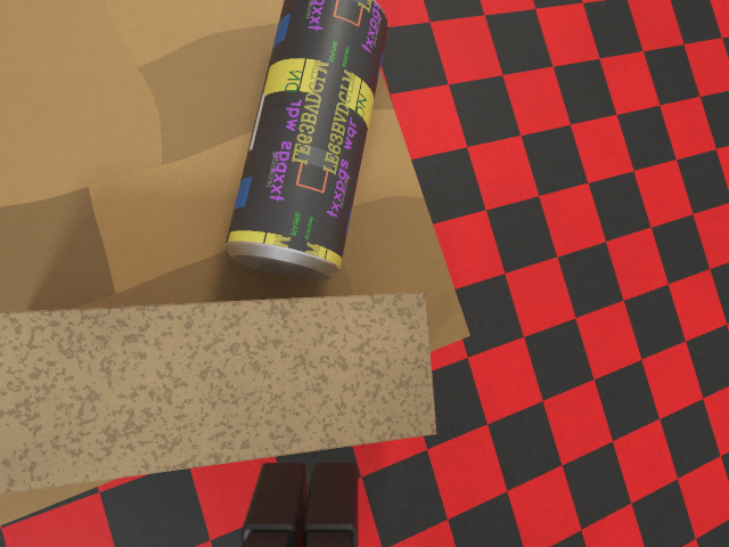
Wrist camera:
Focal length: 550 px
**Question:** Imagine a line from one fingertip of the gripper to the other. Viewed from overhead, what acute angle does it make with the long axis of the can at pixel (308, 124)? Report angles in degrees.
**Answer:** 79°.

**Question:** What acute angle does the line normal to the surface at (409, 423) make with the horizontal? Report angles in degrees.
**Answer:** 90°.

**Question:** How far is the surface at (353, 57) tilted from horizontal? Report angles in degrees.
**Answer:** 18°.

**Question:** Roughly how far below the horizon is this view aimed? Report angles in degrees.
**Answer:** 71°.

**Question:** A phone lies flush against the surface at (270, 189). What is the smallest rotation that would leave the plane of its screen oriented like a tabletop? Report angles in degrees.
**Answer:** 33°.

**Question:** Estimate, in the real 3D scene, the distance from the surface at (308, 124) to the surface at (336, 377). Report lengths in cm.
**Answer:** 11 centimetres.

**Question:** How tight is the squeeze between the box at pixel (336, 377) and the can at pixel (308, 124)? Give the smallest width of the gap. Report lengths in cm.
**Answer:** 1 centimetre.

